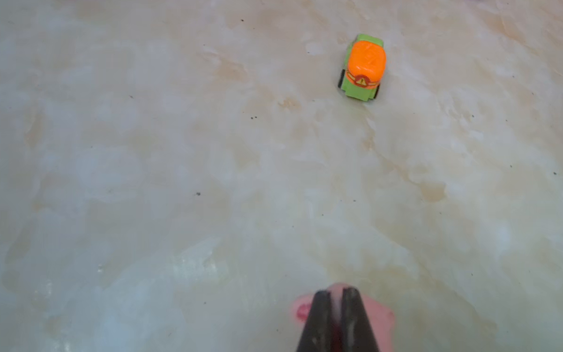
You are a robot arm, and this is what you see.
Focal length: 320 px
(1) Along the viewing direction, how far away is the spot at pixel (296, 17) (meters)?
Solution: The camera is 0.251 meters from the spot at pixel (296, 17).
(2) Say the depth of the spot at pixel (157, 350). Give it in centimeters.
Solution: Roughly 16.9 centimeters from the viewpoint.
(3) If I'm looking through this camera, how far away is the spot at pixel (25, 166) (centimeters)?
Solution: 19.5 centimeters or so.
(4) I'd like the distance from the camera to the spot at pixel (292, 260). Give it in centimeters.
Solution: Close to 18.5 centimeters.
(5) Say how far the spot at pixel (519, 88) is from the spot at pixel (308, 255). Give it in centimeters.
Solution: 23.4 centimeters
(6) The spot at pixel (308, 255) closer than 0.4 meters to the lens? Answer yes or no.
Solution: yes
